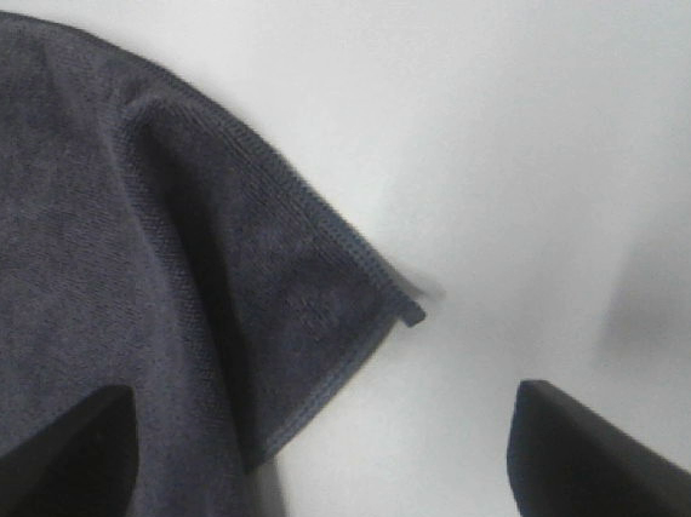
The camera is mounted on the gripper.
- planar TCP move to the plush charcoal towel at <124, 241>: Left: 68 mm / up: 4 mm.
